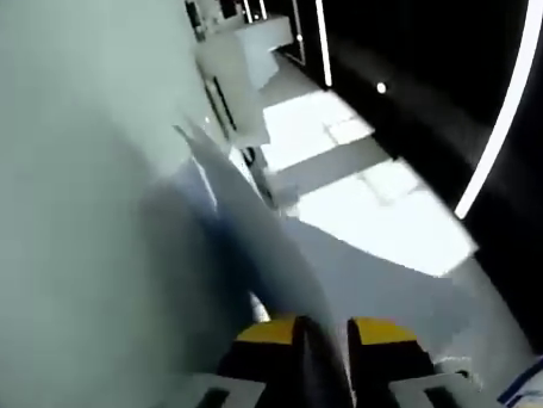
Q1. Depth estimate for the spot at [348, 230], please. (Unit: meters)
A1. 2.78 m.

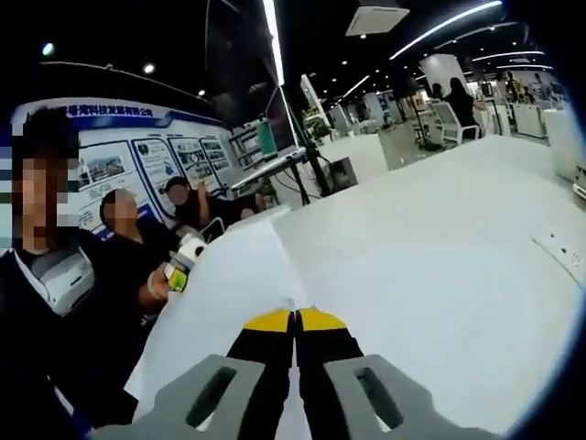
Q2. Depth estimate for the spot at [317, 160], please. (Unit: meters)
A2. 0.76 m.

